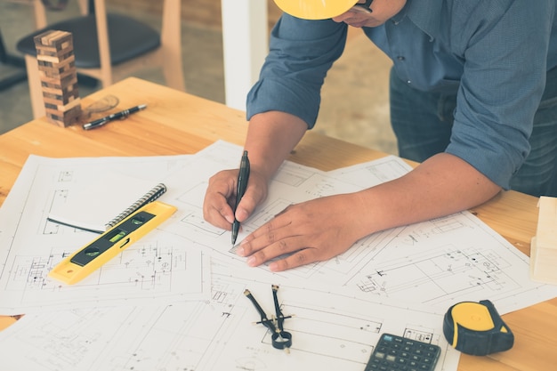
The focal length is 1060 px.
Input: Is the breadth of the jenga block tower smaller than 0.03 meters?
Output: No.
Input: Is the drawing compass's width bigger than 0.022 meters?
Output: Yes.
